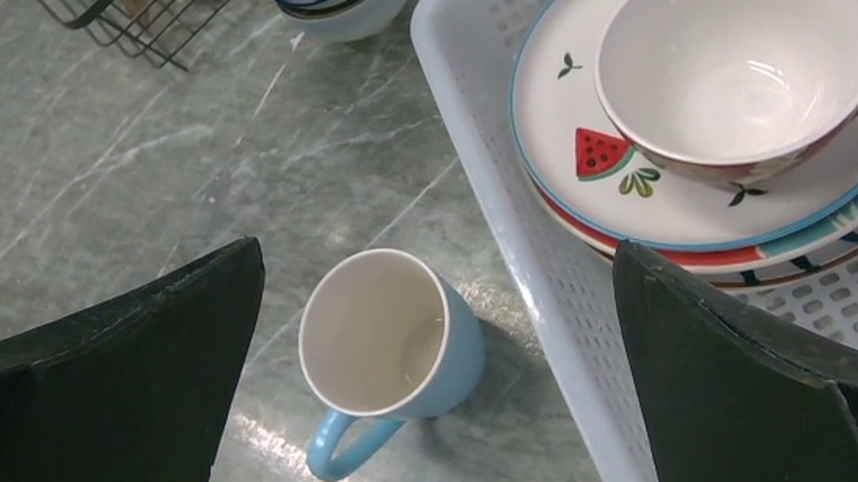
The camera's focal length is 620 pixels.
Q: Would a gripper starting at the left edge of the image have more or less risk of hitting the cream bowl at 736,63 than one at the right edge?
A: less
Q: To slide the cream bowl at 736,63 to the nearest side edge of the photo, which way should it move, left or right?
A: right
